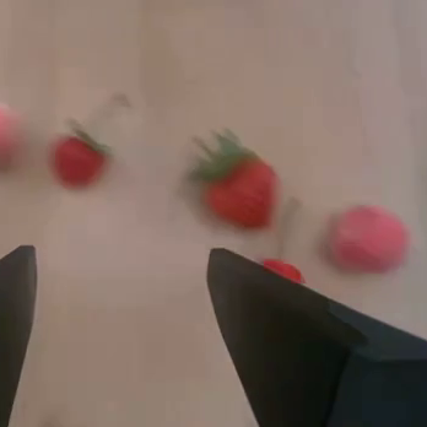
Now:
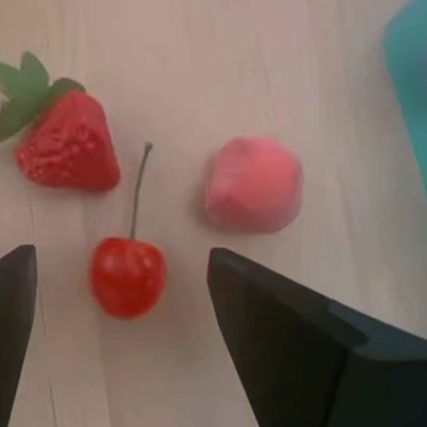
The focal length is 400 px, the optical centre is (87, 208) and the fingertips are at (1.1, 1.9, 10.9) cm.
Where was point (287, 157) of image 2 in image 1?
[399, 221]
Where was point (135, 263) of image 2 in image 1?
[291, 274]
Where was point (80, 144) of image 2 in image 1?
[258, 192]
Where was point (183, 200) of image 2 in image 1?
[311, 240]
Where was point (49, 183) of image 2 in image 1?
[228, 215]
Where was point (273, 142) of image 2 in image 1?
[387, 210]
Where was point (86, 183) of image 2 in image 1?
[254, 218]
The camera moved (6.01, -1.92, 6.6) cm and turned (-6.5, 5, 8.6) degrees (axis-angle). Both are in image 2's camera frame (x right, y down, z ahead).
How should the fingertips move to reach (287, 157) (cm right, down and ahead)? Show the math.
In image 1: (399, 221)
Lens distortion: small
Without the rotation = (399, 221) rotated by (6.5, -5, -8.6) degrees = (344, 134)
Parallax in x = 344 - 287 = 57 px
Pixels from centre = 344 - 87 = 257 px
Depth = (focal length * move right - pixels from centre * move ahead) / parallax = (400 * 6.01 - 257 * 6.6) / 57 = (2404 - 1696.2) / 57 = 707.8 / 57 = 12.4 cm
Right of the camera = (x - centre x) * depth / focal length = (287 - 87) * 12.4 / 400 = 6.2 cm
Down from the camera = (y - centre y) * depth / focal length = (157 - 208) * 12.4 / 400 = -1.6 cm
From the fingertips = (right, down, depth) - fingertips = (6.2, -1.6, 12.4) - (1.1, 1.9, 10.9) = (5.1, -3.5, 1.5) cm
Between the fingers? no
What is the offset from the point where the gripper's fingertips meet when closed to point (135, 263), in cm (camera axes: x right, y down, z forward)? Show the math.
In image 1: (291, 274)
Lens distortion: small
Without the rotation = (291, 274) rotated by (6.5, -5, -8.6) degrees = (251, 199)
Parallax in x = 251 - 135 = 116 px
Pixels from centre = 251 - 87 = 164 px
Depth = (focal length * move right - pixels from centre * move ahead) / parallax = (400 * 6.01 - 164 * 6.6) / 116 = (2404 - 1082.4) / 116 = 1321.6 / 116 = 11.4 cm
Right of the camera = (x - centre x) * depth / focal length = (135 - 87) * 11.4 / 400 = 1.4 cm
Down from the camera = (y - centre y) * depth / focal length = (263 - 208) * 11.4 / 400 = 1.6 cm
From the fingertips = (right, down, depth) - fingertips = (1.4, 1.6, 11.4) - (1.1, 1.9, 10.9) = (0.3, -0.3, 0.5) cm
Between the fingers? maybe
